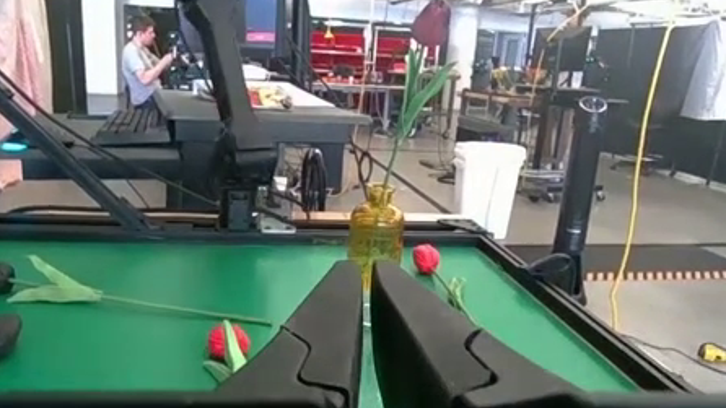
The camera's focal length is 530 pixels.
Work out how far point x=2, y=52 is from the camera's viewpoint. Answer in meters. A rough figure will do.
The camera is 3.44 m from point x=2, y=52.
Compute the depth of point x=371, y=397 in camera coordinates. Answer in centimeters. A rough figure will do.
The camera is 41 cm from point x=371, y=397.
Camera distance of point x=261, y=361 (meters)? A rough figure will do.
0.06 m from the camera.
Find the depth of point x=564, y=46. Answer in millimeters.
Roughly 4559 mm from the viewpoint.
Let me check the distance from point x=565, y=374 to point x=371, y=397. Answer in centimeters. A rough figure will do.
Looks like 20 cm.
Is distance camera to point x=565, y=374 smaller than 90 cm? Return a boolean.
True
